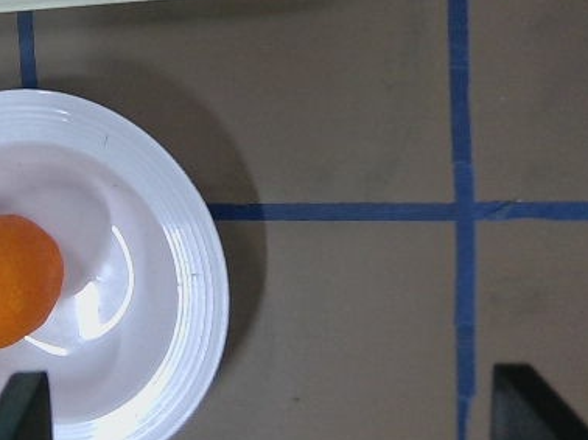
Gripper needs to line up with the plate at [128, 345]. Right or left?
left
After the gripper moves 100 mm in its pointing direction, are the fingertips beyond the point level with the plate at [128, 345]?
no
